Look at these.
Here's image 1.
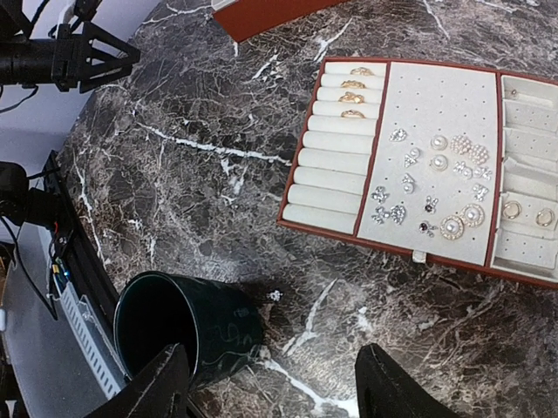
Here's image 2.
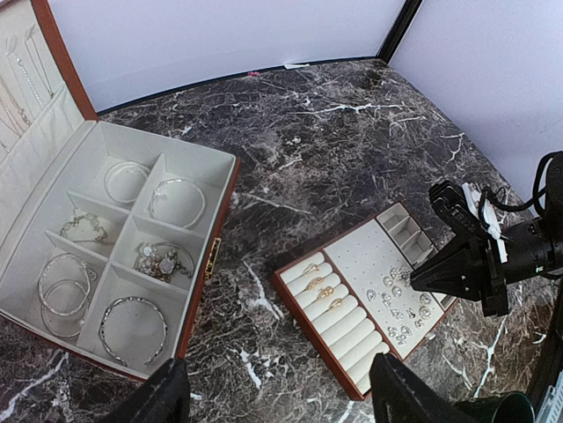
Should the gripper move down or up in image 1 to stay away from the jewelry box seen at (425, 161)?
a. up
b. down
b
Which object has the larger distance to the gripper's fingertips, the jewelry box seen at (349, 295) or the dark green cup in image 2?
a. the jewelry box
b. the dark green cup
b
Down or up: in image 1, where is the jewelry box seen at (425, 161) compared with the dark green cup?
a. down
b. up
b
